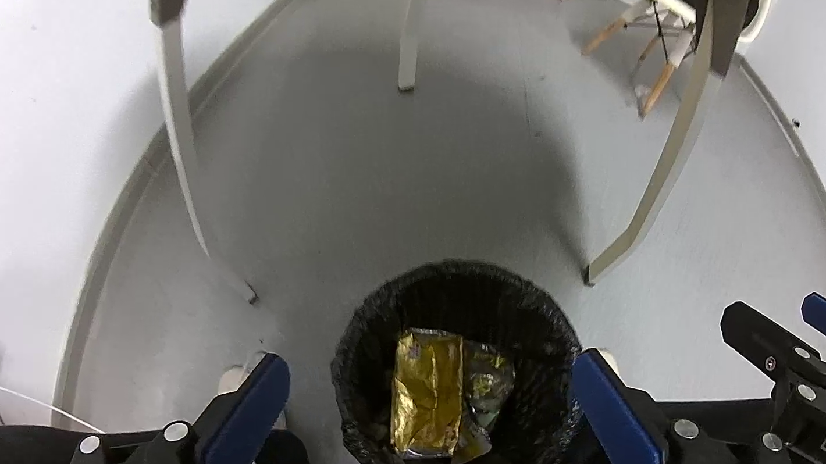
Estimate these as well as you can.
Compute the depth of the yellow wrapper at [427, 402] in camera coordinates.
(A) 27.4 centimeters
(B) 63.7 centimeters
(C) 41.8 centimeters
C
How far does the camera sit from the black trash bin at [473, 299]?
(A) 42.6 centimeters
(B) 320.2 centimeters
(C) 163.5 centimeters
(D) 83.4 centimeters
A
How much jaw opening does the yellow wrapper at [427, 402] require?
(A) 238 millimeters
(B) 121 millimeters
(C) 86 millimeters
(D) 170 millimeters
C
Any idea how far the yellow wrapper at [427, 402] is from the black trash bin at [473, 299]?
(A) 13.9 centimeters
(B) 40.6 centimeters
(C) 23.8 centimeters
A
